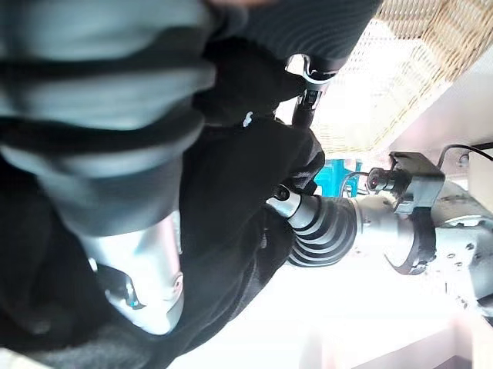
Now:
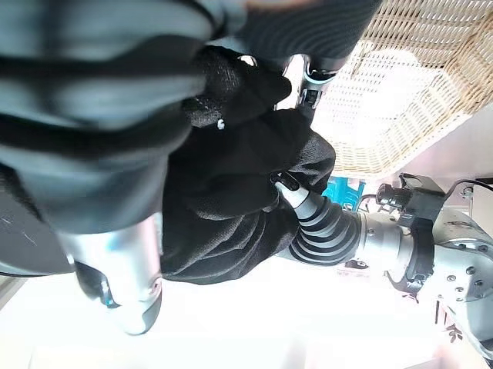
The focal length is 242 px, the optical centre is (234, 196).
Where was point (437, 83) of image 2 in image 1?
[417, 54]
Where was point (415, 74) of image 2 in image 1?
[394, 47]
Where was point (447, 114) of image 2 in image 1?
[429, 84]
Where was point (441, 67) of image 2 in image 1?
[419, 37]
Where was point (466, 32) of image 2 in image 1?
[438, 0]
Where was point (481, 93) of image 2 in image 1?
[460, 59]
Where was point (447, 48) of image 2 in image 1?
[423, 18]
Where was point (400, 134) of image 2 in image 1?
[387, 109]
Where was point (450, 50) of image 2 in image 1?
[425, 19]
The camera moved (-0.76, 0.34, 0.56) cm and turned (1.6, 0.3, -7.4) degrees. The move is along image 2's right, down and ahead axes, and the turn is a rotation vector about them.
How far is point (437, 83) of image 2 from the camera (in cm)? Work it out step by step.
Match in image 1: (417, 54)
Lens distortion: small
With the camera's turn undone = (417, 54) rotated by (-1.6, -0.3, 7.4) degrees = (428, 88)
Parallax in x = 428 - 437 = -9 px, too small to triangulate
Depth: about 34.4 cm
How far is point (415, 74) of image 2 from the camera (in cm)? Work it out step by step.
Match in image 1: (394, 47)
Lens distortion: small
With the camera's turn undone = (394, 47) rotated by (-1.6, -0.3, 7.4) degrees = (407, 78)
Parallax in x = 407 - 415 = -8 px, too small to triangulate
Depth: about 34.1 cm
